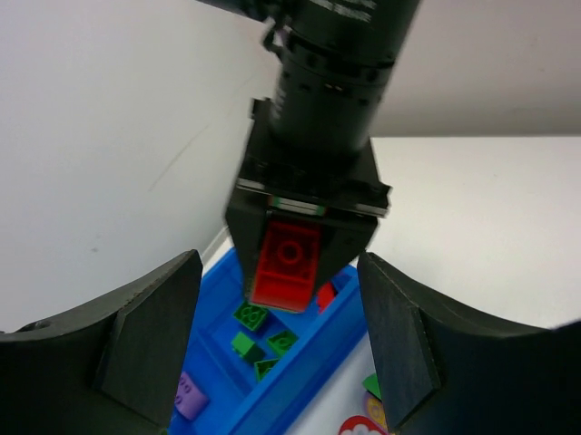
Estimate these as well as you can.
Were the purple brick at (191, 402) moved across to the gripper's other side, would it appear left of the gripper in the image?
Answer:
no
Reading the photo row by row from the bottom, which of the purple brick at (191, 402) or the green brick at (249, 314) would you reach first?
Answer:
the purple brick
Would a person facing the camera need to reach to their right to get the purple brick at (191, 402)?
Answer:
yes
